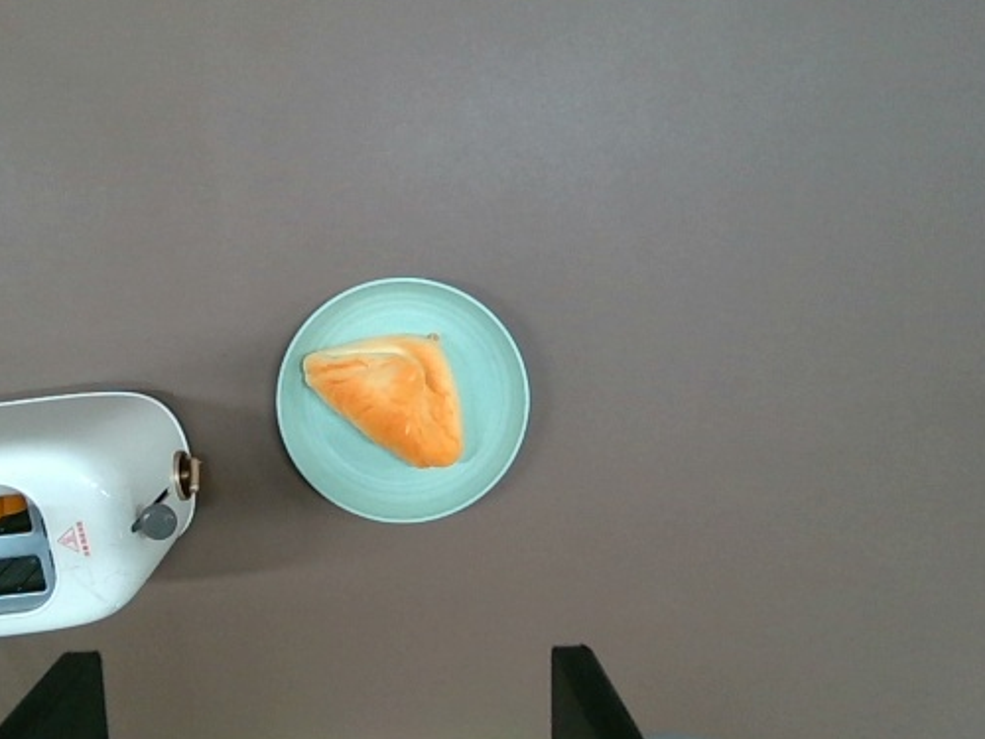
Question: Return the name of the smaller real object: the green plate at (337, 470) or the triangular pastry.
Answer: the triangular pastry

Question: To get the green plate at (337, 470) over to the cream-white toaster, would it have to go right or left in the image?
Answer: left

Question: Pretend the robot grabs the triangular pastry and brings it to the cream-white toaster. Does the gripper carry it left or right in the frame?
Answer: left

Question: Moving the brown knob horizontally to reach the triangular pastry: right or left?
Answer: right

